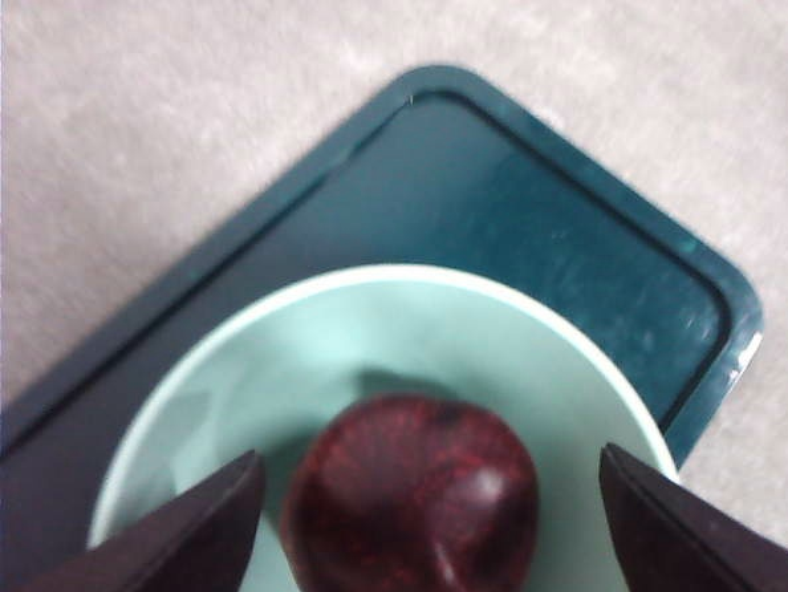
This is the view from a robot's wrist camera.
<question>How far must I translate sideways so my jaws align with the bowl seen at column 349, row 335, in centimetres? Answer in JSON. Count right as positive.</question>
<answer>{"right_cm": -2.4}</answer>
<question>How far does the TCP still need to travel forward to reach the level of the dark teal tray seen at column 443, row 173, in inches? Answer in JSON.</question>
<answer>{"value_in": 4.8}</answer>
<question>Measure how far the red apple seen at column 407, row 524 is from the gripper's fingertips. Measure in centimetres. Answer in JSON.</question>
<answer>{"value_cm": 1.5}</answer>
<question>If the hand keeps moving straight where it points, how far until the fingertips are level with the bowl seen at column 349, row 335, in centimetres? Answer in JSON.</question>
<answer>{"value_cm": 4.6}</answer>
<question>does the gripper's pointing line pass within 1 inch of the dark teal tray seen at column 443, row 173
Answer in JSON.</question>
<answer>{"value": false}</answer>
